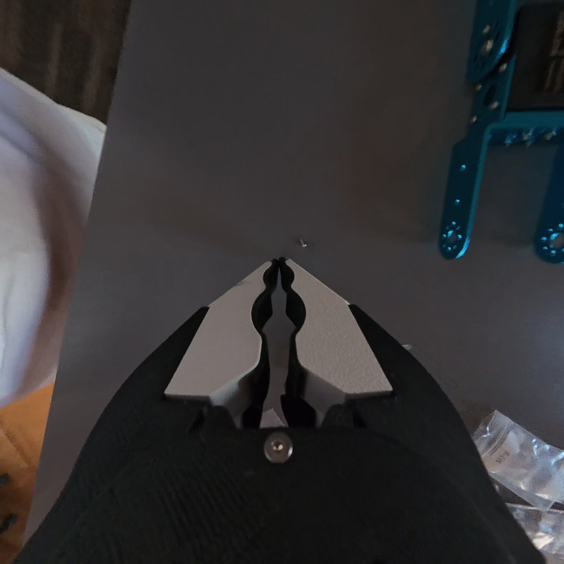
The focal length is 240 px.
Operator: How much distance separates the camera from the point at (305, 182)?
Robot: 14.6 centimeters.
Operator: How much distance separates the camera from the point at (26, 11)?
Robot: 106.0 centimeters.
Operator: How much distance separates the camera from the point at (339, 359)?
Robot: 7.4 centimeters.
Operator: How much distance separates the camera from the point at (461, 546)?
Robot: 3.8 centimeters.
